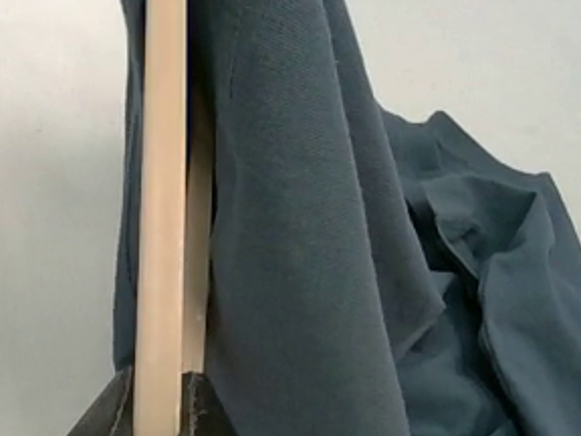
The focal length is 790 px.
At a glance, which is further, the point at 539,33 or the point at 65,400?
the point at 539,33

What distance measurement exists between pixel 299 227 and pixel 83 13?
22.59 inches

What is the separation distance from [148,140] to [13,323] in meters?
0.316

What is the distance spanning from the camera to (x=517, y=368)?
39.2cm

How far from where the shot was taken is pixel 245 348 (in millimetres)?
181

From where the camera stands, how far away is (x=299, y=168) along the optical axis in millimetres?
172

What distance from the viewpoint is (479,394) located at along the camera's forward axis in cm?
38.9

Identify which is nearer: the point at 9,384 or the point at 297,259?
the point at 297,259

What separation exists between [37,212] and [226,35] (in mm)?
351

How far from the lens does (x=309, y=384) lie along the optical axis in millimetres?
183

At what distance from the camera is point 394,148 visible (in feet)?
1.890

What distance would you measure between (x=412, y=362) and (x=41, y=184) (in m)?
0.266

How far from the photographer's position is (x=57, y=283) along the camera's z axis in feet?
1.448

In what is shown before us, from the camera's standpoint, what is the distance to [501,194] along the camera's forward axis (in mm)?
469

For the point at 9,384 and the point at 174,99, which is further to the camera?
the point at 9,384

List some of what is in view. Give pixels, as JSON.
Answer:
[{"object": "stiff hanger", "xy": [164, 110]}]

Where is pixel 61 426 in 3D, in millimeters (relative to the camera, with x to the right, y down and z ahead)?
(-112, 102, 369)

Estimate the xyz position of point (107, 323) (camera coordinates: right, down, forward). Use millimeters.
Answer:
(-101, 58, 426)
